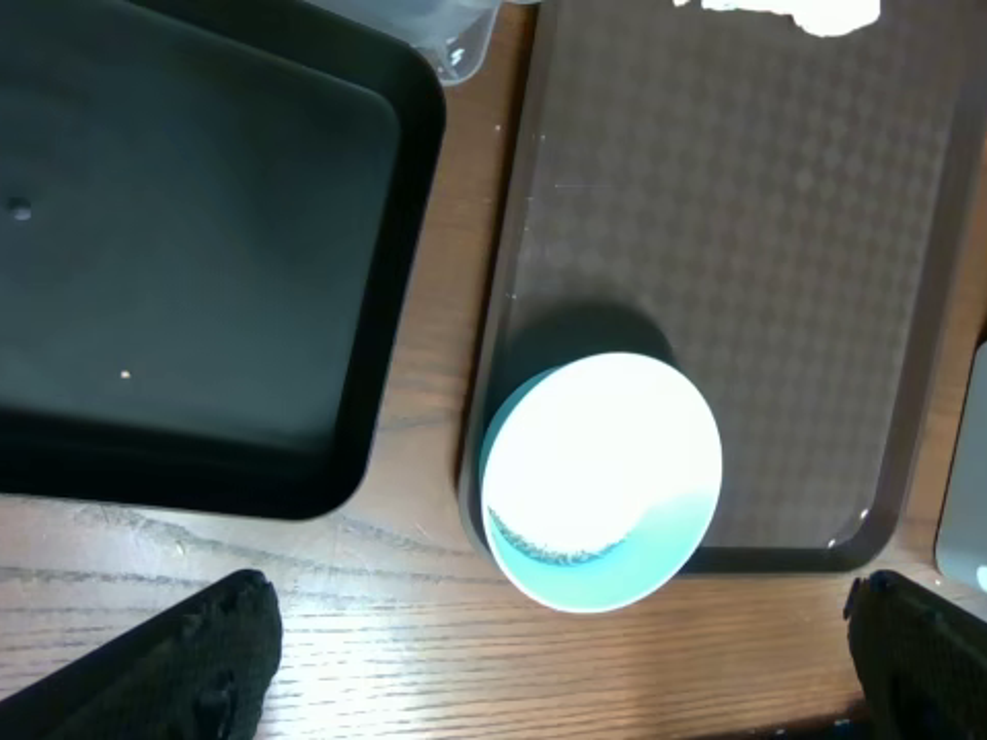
Relative to the gripper, the black tray at 126,245 is on the left.
Measured left/right from the fingertips, the small green bowl at 603,484 sits 2 cm right.
The small green bowl at 603,484 sits 34 cm from the camera.
